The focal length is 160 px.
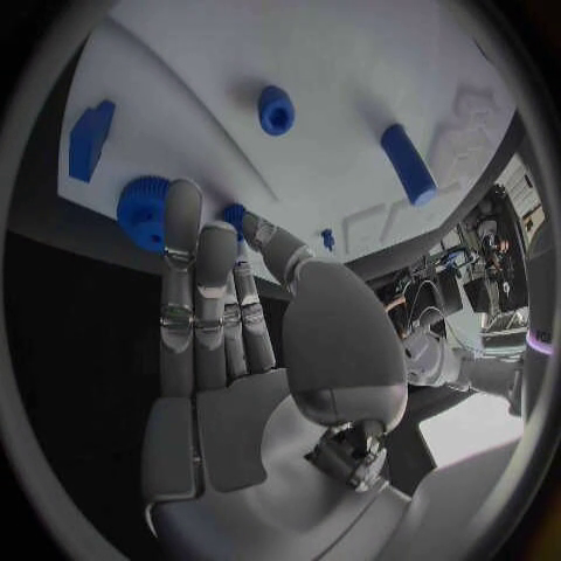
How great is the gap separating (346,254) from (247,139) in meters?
0.245

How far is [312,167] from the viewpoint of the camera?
93mm

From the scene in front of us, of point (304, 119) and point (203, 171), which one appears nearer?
point (304, 119)

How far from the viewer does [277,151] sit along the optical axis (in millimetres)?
78

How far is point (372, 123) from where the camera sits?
2.45 inches

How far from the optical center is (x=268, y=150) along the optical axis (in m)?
0.076

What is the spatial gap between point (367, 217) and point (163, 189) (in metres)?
0.192

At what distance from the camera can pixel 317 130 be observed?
0.069m

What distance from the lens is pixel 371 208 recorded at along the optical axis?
0.496ft

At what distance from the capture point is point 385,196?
13.3 cm

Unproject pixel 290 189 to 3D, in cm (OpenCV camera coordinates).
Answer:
(1.0, -5.2, 10.7)

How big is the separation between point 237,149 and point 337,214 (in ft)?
0.382

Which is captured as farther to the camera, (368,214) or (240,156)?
(368,214)

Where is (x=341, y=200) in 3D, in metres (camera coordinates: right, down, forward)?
(0.062, -0.060, 0.135)

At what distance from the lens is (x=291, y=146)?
0.252 feet

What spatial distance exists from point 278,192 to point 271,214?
1.37 inches

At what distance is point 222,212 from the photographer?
124 mm

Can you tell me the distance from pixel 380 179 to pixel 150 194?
17.2 cm

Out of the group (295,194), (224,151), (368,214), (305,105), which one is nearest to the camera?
(305,105)

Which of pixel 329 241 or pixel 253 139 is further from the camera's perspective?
pixel 329 241

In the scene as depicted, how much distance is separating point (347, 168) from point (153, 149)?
0.411ft

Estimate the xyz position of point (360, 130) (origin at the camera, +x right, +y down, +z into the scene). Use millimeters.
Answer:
(48, -69, 67)

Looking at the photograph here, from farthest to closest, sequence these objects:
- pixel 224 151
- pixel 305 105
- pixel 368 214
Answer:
pixel 368 214 → pixel 224 151 → pixel 305 105
